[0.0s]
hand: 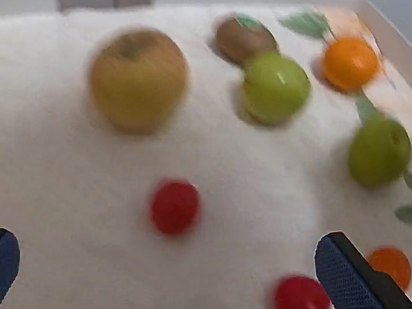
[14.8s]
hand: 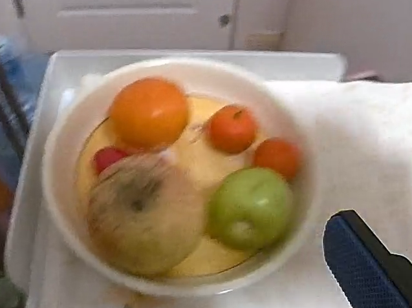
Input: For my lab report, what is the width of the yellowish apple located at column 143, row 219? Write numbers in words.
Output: Seven centimetres
